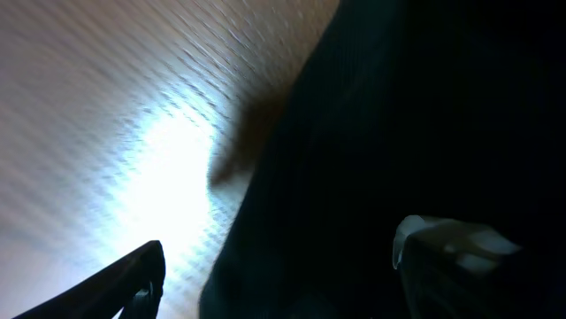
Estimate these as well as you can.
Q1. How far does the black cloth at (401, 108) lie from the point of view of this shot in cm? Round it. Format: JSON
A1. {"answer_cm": 10}

